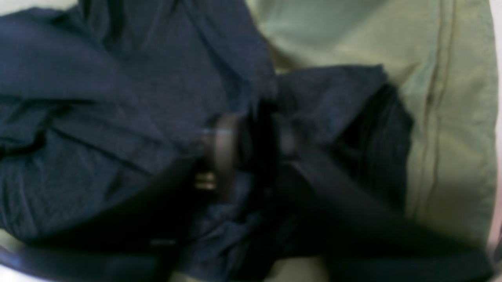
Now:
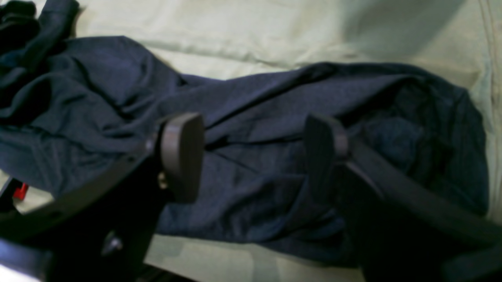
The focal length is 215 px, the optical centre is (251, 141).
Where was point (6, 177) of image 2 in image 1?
out of view
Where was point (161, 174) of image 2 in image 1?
on the gripper
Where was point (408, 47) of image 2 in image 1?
[337, 28]
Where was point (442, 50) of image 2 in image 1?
[377, 34]
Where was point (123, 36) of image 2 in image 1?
out of view
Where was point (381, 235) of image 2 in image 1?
on the gripper
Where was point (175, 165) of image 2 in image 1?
on the gripper
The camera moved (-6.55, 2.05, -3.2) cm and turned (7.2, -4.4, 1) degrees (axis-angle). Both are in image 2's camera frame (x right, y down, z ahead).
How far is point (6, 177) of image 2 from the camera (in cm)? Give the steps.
Match in image 1: out of view, so can't triangulate
Estimated depth ≈ 22.1 cm
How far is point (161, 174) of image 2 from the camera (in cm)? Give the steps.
Match in image 1: it moves with the camera, so can't triangulate
Estimated depth ≈ 8.5 cm
